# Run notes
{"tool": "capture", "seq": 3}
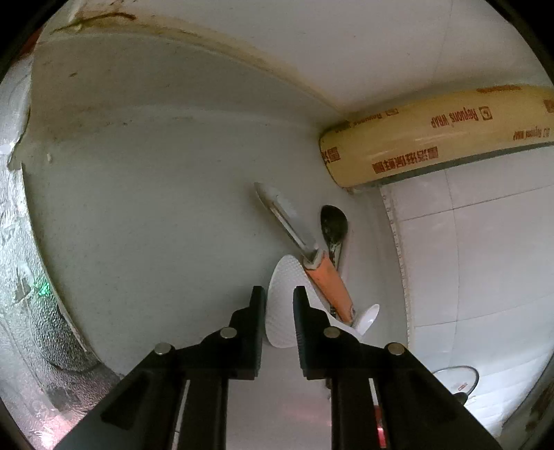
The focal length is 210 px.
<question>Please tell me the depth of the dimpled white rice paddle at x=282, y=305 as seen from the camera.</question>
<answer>Depth: 130 mm.</answer>
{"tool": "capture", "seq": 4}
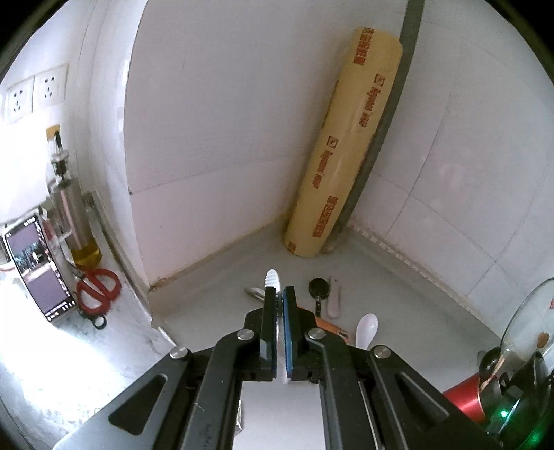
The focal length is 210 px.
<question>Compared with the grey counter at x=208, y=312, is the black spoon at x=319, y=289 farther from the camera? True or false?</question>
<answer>true</answer>
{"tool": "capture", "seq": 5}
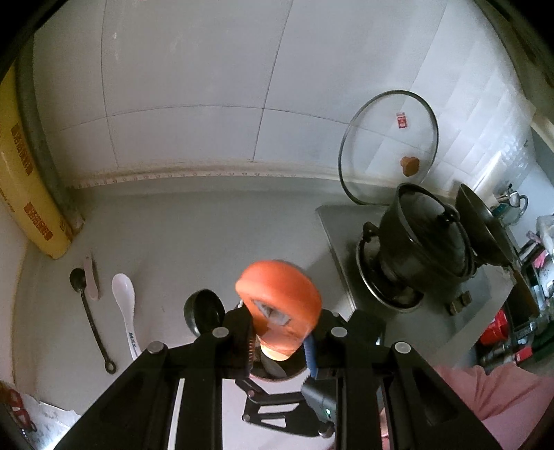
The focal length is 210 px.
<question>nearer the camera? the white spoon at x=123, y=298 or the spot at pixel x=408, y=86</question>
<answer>The white spoon at x=123, y=298 is the nearer one.</answer>
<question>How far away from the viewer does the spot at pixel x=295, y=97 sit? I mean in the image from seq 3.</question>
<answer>Approximately 154 mm.</answer>
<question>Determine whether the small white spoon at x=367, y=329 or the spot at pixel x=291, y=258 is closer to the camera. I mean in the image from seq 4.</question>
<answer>It's the small white spoon at x=367, y=329.</answer>
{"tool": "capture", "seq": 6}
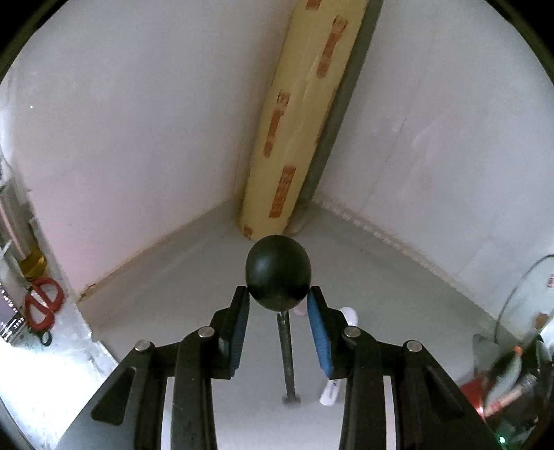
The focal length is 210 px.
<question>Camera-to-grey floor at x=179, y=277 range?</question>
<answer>Roughly 255 mm from the viewpoint.</answer>
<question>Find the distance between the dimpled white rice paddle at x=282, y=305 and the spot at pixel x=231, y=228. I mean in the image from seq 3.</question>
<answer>About 57 mm, straight-line.</answer>
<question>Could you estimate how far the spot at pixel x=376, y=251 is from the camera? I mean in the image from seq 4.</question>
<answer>Depth: 476 mm.</answer>
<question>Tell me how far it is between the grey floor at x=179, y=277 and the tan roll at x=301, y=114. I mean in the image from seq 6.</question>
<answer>The distance is about 260 mm.</answer>
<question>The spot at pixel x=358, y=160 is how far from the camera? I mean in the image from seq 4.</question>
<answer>That's 311 mm.</answer>
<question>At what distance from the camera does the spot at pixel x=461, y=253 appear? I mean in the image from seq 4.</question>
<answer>The camera is 356 mm from the spot at pixel x=461, y=253.</answer>
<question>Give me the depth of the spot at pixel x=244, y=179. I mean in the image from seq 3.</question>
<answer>Its depth is about 128 mm.</answer>
